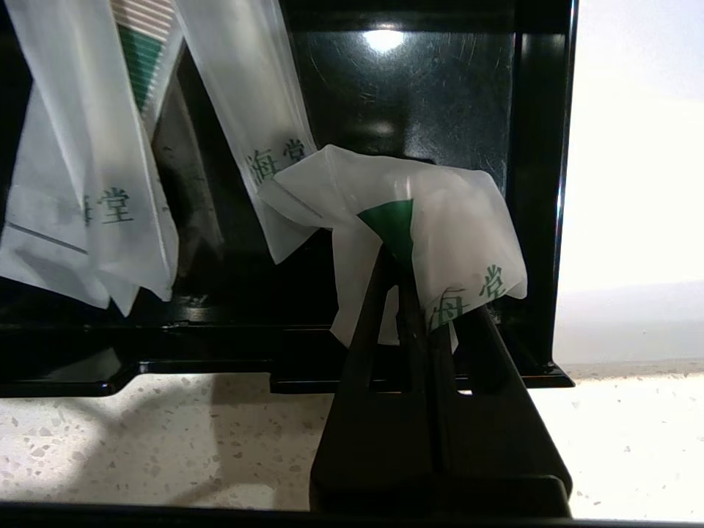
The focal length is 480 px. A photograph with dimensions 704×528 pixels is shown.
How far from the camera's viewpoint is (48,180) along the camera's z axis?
16.1 cm

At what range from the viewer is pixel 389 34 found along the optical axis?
0.157m

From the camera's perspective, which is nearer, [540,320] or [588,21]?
[540,320]

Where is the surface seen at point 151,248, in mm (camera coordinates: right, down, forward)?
(-56, -4, 135)

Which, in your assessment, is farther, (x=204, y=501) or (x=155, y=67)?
(x=204, y=501)

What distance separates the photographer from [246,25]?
0.497 feet

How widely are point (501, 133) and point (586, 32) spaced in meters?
0.180

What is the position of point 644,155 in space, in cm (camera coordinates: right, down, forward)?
(19.2, -7.1, 29.8)

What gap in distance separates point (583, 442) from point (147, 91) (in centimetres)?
21.3

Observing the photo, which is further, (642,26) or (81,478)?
(642,26)

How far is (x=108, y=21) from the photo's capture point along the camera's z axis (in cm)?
13.9

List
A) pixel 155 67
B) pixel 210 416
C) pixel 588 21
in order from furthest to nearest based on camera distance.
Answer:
1. pixel 588 21
2. pixel 210 416
3. pixel 155 67

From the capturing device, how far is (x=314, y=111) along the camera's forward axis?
0.530 feet

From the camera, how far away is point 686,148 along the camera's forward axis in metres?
0.298

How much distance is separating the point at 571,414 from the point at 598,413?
1.1 cm

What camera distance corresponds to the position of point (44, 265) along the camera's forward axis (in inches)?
6.55

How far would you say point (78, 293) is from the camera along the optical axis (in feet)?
0.552

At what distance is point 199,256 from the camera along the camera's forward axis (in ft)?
0.563

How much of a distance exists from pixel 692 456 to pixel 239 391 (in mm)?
195

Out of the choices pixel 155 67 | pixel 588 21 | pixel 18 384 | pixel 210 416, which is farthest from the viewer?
pixel 588 21

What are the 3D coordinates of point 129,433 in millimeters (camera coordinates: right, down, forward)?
(-91, 70, 197)

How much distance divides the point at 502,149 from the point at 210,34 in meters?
0.104

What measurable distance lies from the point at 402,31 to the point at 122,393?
173 mm
